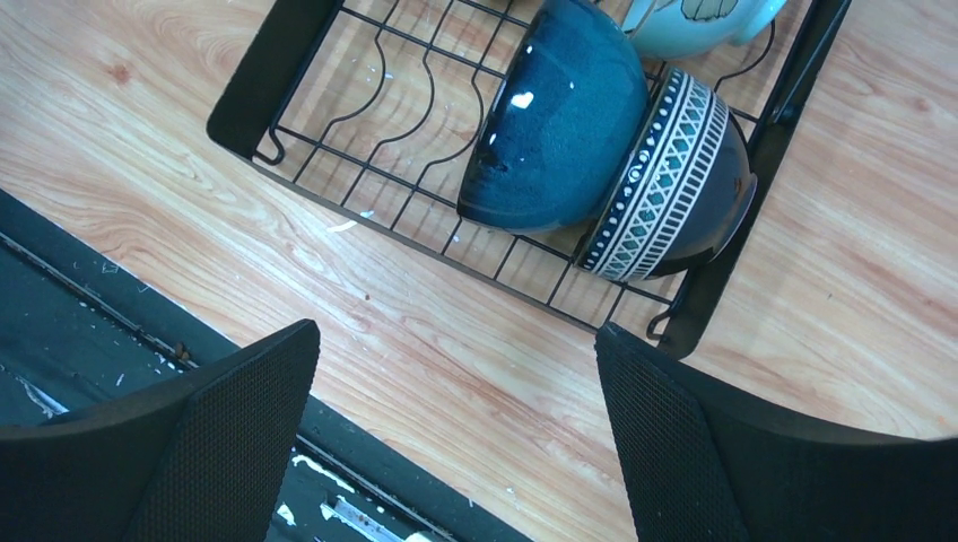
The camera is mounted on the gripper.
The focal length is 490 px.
How far is the dish rack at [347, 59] from the end of the gripper fingers?
A) 26.9 centimetres
B) 15.9 centimetres
C) 45.5 centimetres
D) 9.4 centimetres
A
How far is the dark patterned bowl at [680, 202] from the end of the gripper fingers?
A) 5.6 centimetres
B) 12.0 centimetres
C) 25.4 centimetres
B
How far is the dark blue glazed bowl at [564, 119] from the end of the gripper fingers?
A) 10.1 centimetres
B) 7.1 centimetres
A
